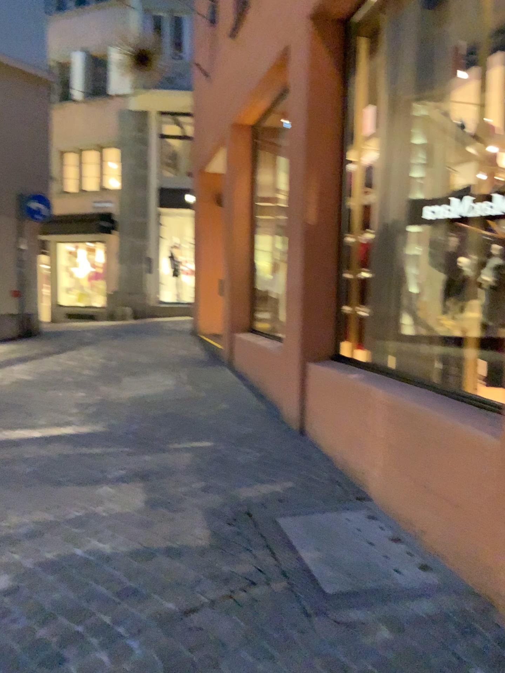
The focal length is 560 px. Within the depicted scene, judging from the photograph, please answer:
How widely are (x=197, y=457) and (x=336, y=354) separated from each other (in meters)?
1.31

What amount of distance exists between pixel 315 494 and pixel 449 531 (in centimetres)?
96

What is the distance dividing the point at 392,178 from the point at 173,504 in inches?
102

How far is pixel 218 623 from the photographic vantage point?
2.09 metres

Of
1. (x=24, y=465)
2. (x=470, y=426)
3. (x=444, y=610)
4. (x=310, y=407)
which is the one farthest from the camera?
(x=310, y=407)

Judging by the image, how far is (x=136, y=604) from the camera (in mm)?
2223

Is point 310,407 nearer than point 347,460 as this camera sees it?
No

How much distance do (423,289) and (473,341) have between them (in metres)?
0.47

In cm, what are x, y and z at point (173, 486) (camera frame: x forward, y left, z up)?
(342, 47, -96)

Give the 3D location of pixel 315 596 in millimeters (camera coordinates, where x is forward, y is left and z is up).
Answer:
(2236, -255, -1065)

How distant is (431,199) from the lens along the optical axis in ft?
11.6

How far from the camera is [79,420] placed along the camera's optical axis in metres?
4.91

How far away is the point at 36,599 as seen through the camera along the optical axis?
90.6 inches

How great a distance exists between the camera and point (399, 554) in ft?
8.46

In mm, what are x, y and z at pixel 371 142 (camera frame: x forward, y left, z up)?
(4340, -922, 1445)

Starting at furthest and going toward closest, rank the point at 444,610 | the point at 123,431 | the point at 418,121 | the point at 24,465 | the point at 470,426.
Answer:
the point at 123,431 → the point at 24,465 → the point at 418,121 → the point at 470,426 → the point at 444,610

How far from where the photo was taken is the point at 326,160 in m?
4.34

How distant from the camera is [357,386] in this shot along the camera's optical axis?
3455 millimetres

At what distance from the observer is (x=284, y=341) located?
4.72 meters

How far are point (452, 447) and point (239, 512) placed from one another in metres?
1.20

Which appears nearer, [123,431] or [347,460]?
[347,460]

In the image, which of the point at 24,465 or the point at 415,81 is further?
the point at 24,465

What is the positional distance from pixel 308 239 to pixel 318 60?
1346mm
